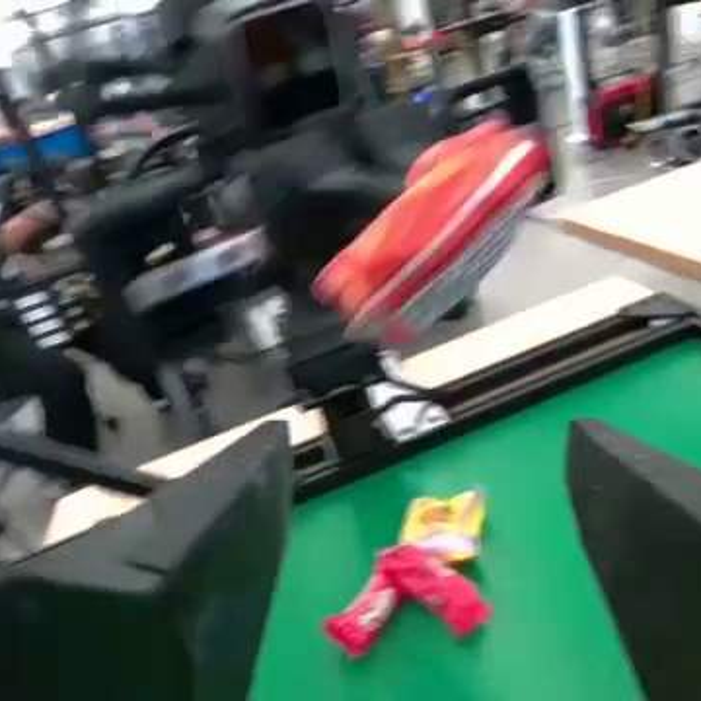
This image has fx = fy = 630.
### Could you work out how far sideways the hand has to go to line up with the shiny red crinkled candy wrapper at x=493, y=154?
Relative to the jaws, the side-to-side position of the shiny red crinkled candy wrapper at x=493, y=154 is 2.2 cm right.

### Q: Based on the wrist camera image, which vertical direction must the end effector shift to point directly at the shiny red crinkled candy wrapper at x=493, y=154?
To point right at the shiny red crinkled candy wrapper at x=493, y=154, the image-frame shift for the gripper is up.

### How far is the shiny red crinkled candy wrapper at x=493, y=154 beyond where the jaws currently end, along the gripper axis?
The axial distance from the jaws to the shiny red crinkled candy wrapper at x=493, y=154 is 7.6 cm.

